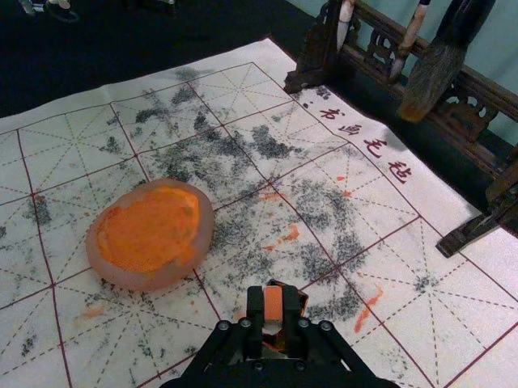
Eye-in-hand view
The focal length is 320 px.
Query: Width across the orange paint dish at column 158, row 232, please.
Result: I'd estimate 3.9 inches.
